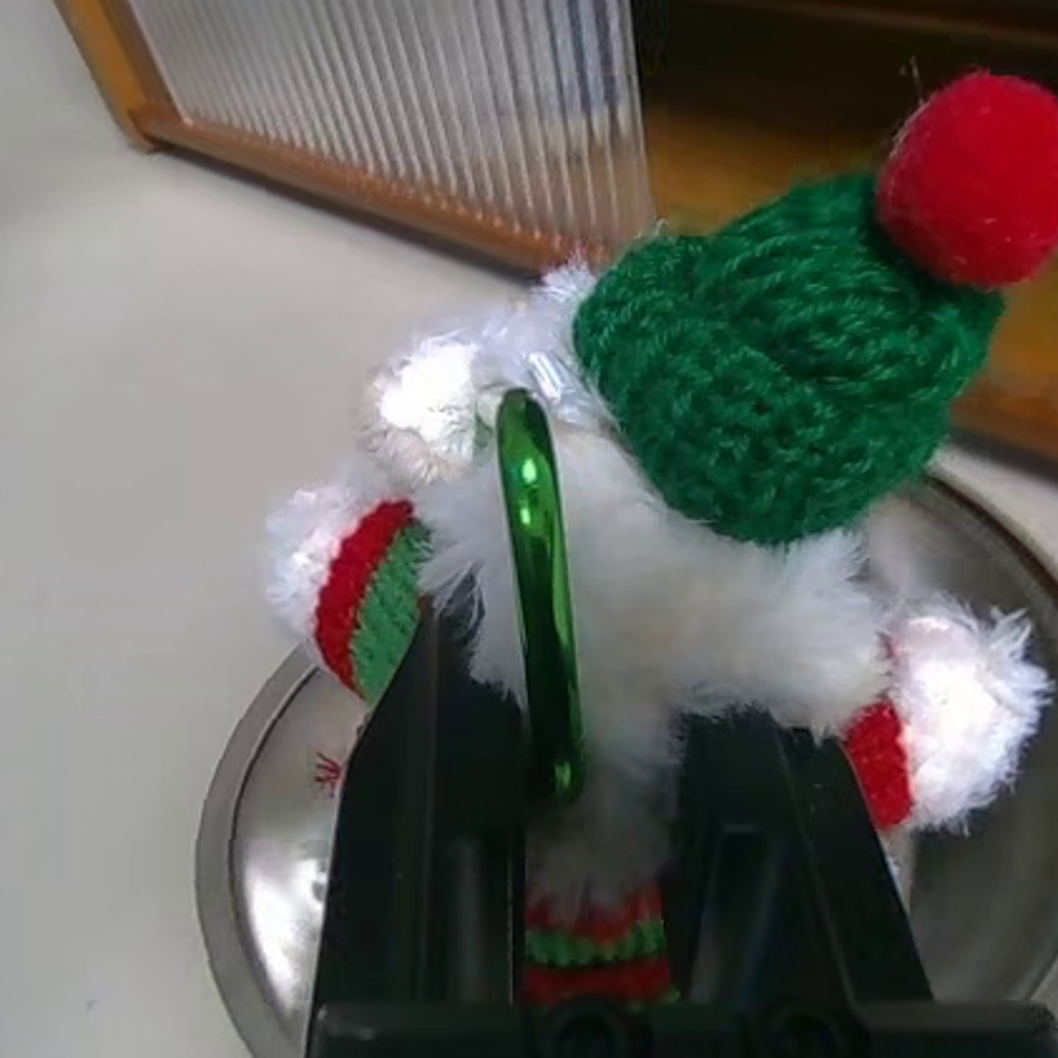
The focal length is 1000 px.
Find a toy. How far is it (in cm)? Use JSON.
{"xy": [740, 385], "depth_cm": 7.3}
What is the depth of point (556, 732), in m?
0.080
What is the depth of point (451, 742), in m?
0.074
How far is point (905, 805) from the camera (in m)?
0.087
